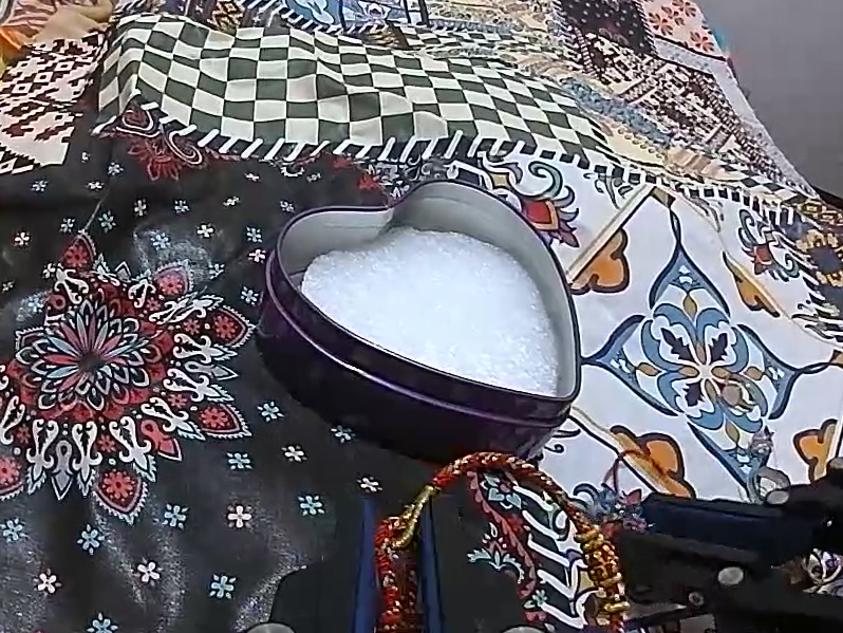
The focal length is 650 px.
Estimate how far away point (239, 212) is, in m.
0.24
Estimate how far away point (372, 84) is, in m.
0.30
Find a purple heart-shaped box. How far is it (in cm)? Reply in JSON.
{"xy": [401, 404], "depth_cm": 17.9}
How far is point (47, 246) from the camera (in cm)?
20.6
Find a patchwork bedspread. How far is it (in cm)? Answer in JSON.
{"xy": [96, 485], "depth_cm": 15.1}
